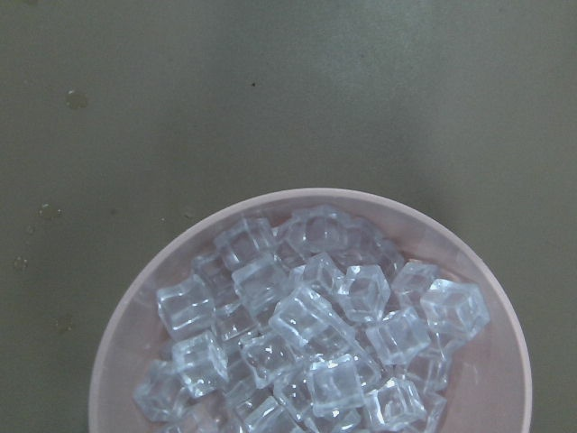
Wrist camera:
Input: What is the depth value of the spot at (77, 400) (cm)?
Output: The camera is 27.7 centimeters from the spot at (77, 400).
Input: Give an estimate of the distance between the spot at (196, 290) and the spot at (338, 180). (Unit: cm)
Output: The distance is about 12.0 centimeters.
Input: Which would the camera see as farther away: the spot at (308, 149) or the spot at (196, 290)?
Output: The spot at (308, 149), I'd say.
